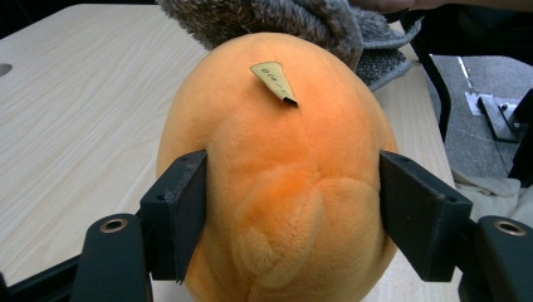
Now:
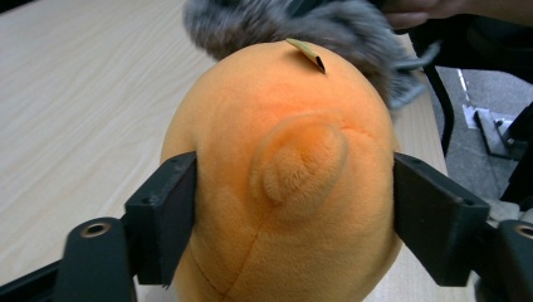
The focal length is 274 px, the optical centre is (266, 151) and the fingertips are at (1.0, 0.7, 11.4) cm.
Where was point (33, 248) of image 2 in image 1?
[60, 242]
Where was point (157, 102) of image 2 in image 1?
[164, 103]
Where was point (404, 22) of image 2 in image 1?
[390, 6]
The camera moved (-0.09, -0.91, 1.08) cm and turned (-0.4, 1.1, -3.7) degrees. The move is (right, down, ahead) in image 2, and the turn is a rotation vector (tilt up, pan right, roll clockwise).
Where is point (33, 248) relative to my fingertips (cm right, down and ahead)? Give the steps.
Match in image 1: (60, 242)
Lens distortion: small
With the camera's turn undone = (60, 242) rotated by (0.4, -1.1, 3.7) degrees = (47, 227)
Shift in y = 227 − 248 = -21 px
Pixels from centre = 227 − 151 = 76 px
Depth = (focal length × move down − pixels from centre × move ahead) / shift = (274 × (-0.91) − 76 × 1.08) / (-21) = (-249.34 − 82.08) / (-21) = -331.42 / (-21) = 15.8 cm
Right of the camera ≈ -13.6 cm
Down from the camera ≈ 5.7 cm
From the fingertips = (right, down, depth) − fingertips = (-13.6, 5.7, 15.8) − (1.0, 0.7, 11.4) = (-14.6, 5.0, 4.4) cm
Would closing now pinch that exact spot? no
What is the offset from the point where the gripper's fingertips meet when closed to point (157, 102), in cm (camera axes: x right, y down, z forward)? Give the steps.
Match in image 1: (164, 103)
Lens distortion: small
With the camera's turn undone = (164, 103) rotated by (0.4, -1.1, 3.7) degrees = (161, 94)
Shift in y = 94 − 102 = -8 px, too small to triangulate
Depth by eye ≈ 26.1 cm
Right of the camera = (x − centre x) × depth / focal length = (157 − 266) × 26.1 / 274 = -10.4 cm
Down from the camera = (y − centre y) × depth / focal length = (102 − 151) × 26.1 / 274 = -4.7 cm
From the fingertips = (right, down, depth) − fingertips = (-10.4, -4.7, 26.1) − (1.0, 0.7, 11.4) = (-11.4, -5.4, 14.7) cm
Would closing now pinch that exact spot? no
